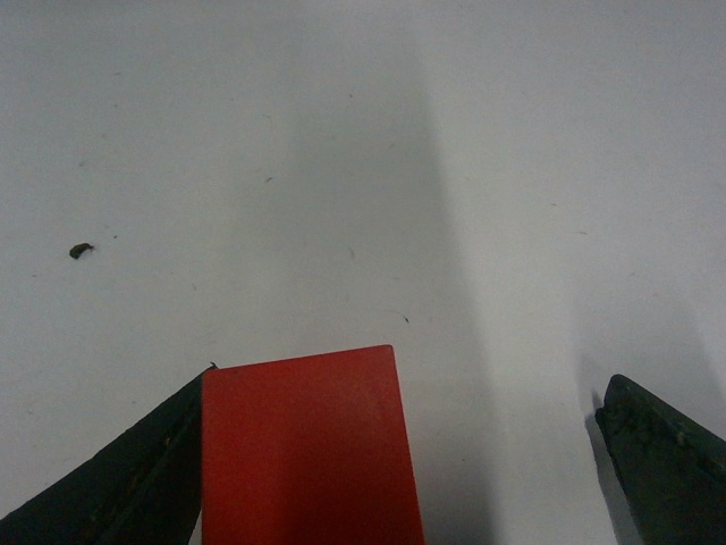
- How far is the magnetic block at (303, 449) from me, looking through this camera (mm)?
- about 73 mm
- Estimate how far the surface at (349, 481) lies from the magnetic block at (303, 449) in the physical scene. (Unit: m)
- about 0.009 m
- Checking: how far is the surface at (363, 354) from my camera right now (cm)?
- about 7.8 cm
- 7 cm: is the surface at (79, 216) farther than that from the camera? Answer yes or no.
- yes
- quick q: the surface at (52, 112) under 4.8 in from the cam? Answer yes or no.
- no
